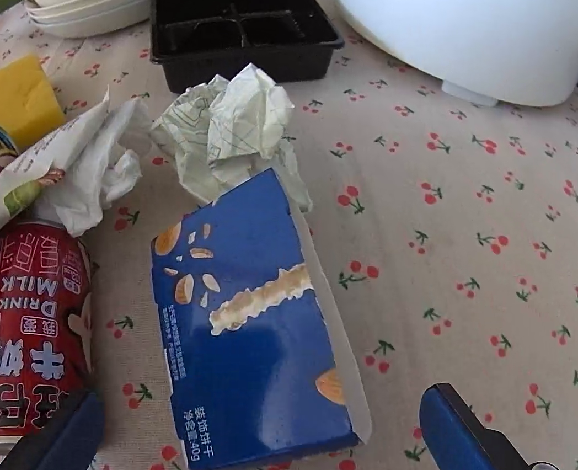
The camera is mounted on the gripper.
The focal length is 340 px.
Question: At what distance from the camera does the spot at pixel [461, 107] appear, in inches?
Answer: 9.6 inches

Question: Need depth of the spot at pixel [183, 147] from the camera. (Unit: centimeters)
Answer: 16.2 centimeters

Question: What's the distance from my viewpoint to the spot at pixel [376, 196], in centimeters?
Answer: 19.4 centimeters

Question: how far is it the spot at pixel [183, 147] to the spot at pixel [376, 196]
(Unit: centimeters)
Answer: 9.5 centimeters

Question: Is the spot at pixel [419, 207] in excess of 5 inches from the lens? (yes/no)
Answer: yes

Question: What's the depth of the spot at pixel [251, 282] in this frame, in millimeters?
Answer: 118 millimeters

